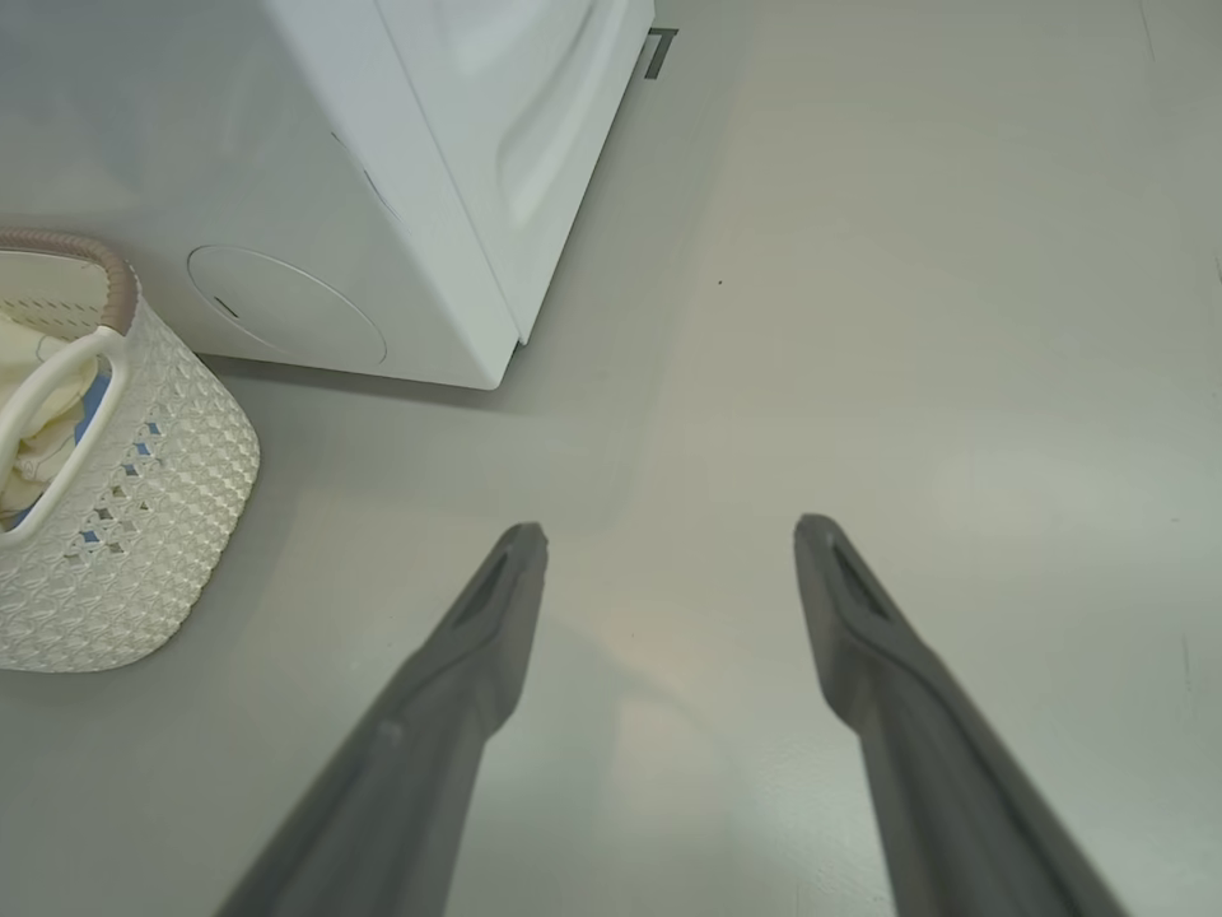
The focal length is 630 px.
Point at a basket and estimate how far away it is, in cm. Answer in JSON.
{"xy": [64, 594], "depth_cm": 28.6}
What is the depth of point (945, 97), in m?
0.53
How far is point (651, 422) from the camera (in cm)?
40.4
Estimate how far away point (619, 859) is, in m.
0.29
